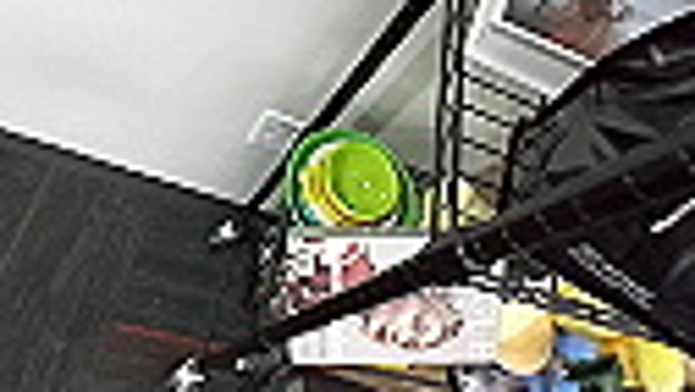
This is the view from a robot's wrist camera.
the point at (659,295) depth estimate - 30.4cm
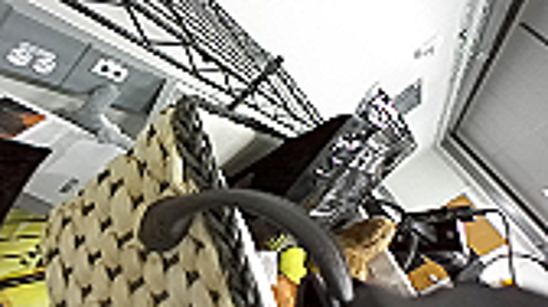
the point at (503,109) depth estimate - 256.2cm
